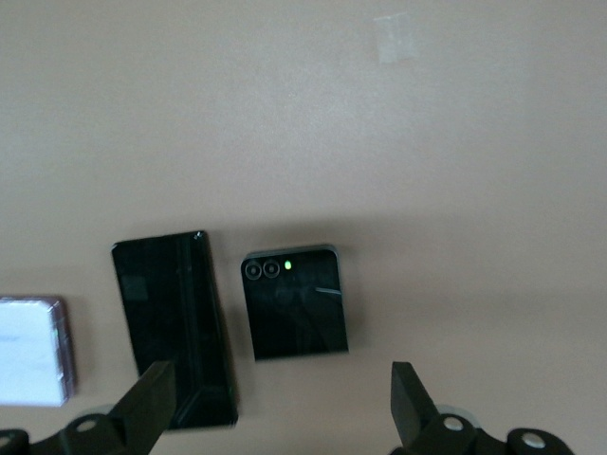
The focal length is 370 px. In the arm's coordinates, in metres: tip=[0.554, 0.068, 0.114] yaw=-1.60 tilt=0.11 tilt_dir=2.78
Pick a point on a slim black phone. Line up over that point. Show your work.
Slim black phone: at (291, 284)
Going straight down, the gripper lands at: (297, 287)
Error right in the image ≈ -0.005 m
Error up in the image ≈ 0.002 m
Image right, in the arm's axes = (cos(yaw), sin(yaw)) = (cos(-1.60), sin(-1.60)) = (-0.029, -1.000)
Image up, in the arm's axes = (-sin(yaw), cos(yaw)) = (1.000, -0.029)
Move = error right × image right + error up × image up = -0.005 × (-0.029, -1.000) + 0.002 × (1.000, -0.029) = (0.002, 0.005) m
New position = tip + move = (0.554, 0.068) + (0.002, 0.005) = (0.556, 0.073) m
Length of the move = √(0.002² + 0.005²) = 0.005 m
Lined up to begin with (within 0.02 m)? 0.005 < 0.02, so yes
